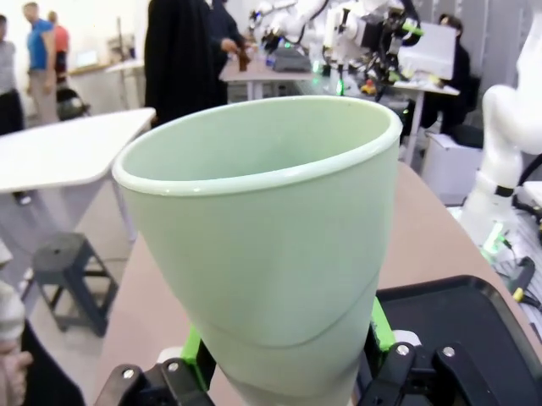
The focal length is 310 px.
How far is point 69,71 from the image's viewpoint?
3333 millimetres

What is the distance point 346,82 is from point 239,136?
2.046m

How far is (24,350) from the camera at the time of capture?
0.330m

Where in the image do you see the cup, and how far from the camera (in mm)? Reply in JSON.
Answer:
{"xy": [271, 236], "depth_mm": 58}

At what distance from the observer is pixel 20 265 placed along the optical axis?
59.92 inches

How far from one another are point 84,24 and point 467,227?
4874 mm

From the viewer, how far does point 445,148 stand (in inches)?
73.33

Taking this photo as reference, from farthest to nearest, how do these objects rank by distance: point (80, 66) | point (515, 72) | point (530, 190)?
point (80, 66) > point (515, 72) > point (530, 190)

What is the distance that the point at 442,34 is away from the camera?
5.002 feet

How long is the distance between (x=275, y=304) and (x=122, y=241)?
6.432 ft

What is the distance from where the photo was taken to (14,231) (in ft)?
5.901

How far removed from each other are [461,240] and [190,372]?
53.8 centimetres

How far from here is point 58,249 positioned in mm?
1132

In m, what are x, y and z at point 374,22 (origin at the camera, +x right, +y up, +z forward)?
(0.196, 0.351, 0.484)

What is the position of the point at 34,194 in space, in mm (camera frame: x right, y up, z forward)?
(-2177, 125, 2257)

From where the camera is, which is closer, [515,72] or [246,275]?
[246,275]

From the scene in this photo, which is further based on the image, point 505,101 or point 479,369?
point 505,101

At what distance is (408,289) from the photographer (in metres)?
0.388
